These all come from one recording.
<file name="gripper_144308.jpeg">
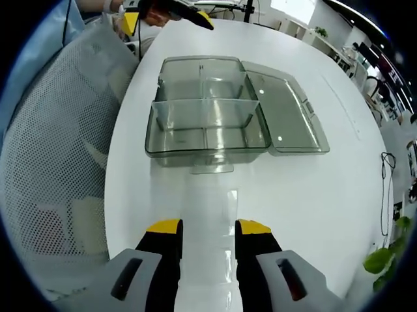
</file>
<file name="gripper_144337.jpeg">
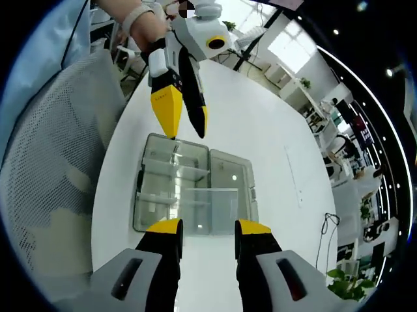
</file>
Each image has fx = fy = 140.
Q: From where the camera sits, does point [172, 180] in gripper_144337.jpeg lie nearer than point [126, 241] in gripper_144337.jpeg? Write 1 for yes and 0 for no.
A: 0
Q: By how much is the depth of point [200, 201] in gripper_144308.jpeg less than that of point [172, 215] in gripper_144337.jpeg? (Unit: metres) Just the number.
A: 0.075
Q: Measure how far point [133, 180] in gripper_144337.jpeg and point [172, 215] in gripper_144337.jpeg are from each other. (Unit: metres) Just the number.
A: 0.092
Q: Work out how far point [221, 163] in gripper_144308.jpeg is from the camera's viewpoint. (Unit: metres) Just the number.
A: 0.159
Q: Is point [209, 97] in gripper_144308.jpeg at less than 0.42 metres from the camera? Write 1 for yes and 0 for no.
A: 1
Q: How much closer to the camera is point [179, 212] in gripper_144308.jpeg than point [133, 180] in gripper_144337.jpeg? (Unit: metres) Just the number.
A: 0.077
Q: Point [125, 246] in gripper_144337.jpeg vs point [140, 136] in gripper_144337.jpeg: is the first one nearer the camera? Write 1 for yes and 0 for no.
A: 1
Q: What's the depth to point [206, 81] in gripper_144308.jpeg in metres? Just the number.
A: 0.206
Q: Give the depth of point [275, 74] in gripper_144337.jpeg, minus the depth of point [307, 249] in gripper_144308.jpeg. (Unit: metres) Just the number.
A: 3.286
